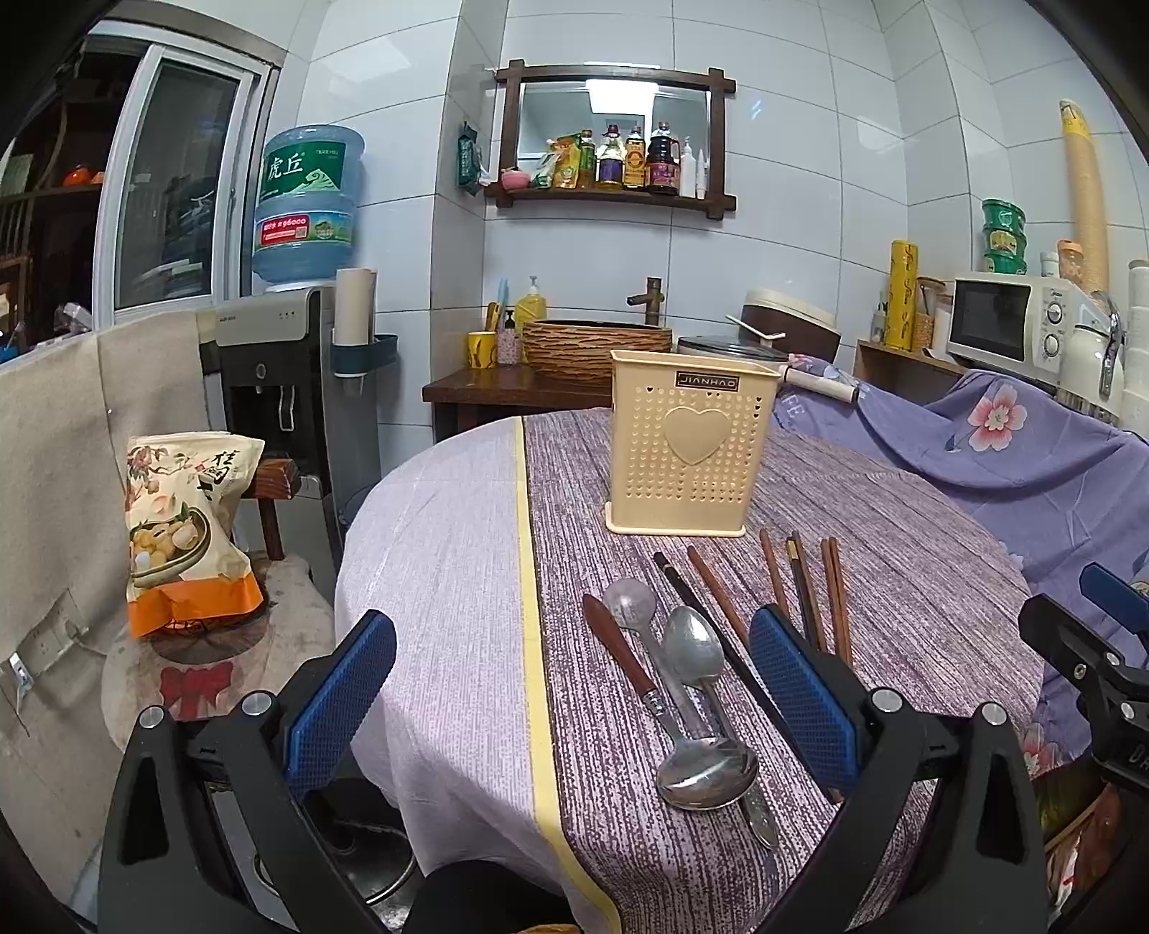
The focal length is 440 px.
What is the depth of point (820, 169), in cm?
102.2
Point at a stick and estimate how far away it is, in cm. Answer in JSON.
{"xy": [712, 582], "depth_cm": 32.0}
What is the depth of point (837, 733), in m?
0.06
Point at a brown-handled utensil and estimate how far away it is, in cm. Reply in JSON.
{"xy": [708, 773], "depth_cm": 15.7}
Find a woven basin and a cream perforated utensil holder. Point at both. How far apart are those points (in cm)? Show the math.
Woven basin: at (560, 348), depth ≈ 97.5 cm
Cream perforated utensil holder: at (691, 419), depth ≈ 34.8 cm
Gap across the image ≈ 28.5 cm
Depth gap = 97.5 − 34.8 = 62.7 cm
Total distance = √(gap across the image² + depth gap²) = √(28.5² + 62.7²) = 68.9 cm
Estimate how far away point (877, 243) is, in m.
1.09
